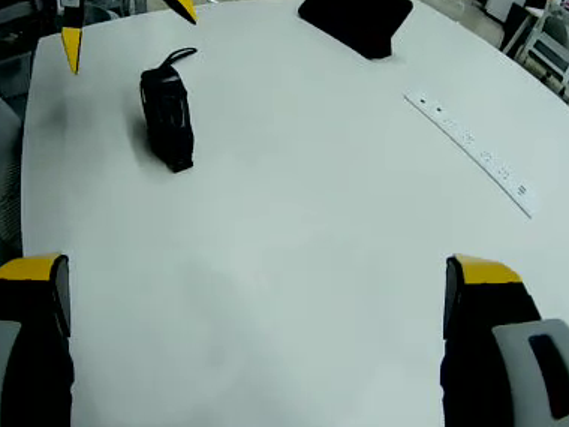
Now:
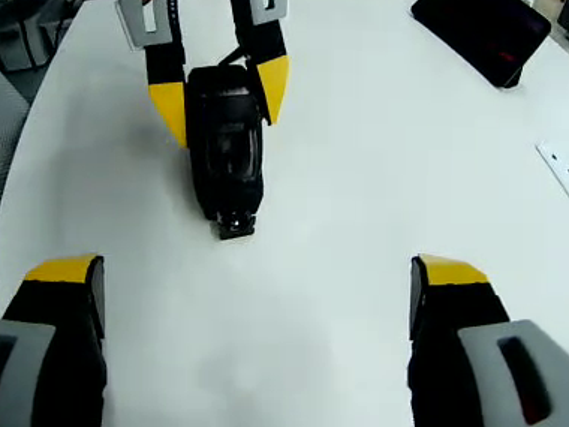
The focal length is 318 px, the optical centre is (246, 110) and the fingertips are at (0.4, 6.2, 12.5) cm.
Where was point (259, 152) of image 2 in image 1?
[187, 110]
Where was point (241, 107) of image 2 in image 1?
[174, 87]
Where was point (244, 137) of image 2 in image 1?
[177, 102]
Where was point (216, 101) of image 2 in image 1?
[160, 86]
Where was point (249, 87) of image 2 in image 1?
[177, 76]
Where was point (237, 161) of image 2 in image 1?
[175, 115]
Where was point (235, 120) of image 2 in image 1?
[171, 94]
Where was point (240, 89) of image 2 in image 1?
[172, 77]
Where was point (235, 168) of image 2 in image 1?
[175, 120]
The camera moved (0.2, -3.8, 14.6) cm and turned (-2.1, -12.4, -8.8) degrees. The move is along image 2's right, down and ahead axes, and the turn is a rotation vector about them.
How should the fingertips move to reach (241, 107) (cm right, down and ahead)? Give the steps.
Match in image 1: (174, 87)
Lens distortion: small
Without the rotation = (174, 87) rotated by (2.1, 12.4, 8.8) degrees = (249, 71)
Disparity in y = 71 - 107 = -36 px
Pixels from centre = 71 - 110 = -39 px
Depth = (focal length * move down - pixels from centre * move ahead) / disparity = (318 * (-3.8) - (-39) * 14.6) / (-36) = (-1208.4 - (-569.4)) / (-36) = -639 / (-36) = 17.8 cm
Right of the camera = (x - centre x) * depth / focal length = (241 - 246) * 17.8 / 318 = -0.3 cm
Down from the camera = (y - centre y) * depth / focal length = (107 - 110) * 17.8 / 318 = -0.2 cm
Offset = (right, down, depth) - fingertips = (-0.3, -0.2, 17.8) - (0.4, 6.2, 12.5) = (-0.7, -6.4, 5.3) cm
Would closing now pinch that exact spot? no
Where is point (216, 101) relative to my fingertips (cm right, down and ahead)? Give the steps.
Match in image 1: (160, 86)
Lens distortion: too large to triangulate
Depth by eye ~ 18.0 cm
Right of the camera = (x - centre x) * depth / focal length = (216 - 246) * 18.0 / 318 = -1.7 cm
Down from the camera = (y - centre y) * depth / focal length = (101 - 110) * 18.0 / 318 = -0.5 cm
Offset = (right, down, depth) - fingertips = (-1.7, -0.5, 18.0) - (0.4, 6.2, 12.5) = (-2.1, -6.7, 5.5) cm
Would closing now pinch that exact spot? no
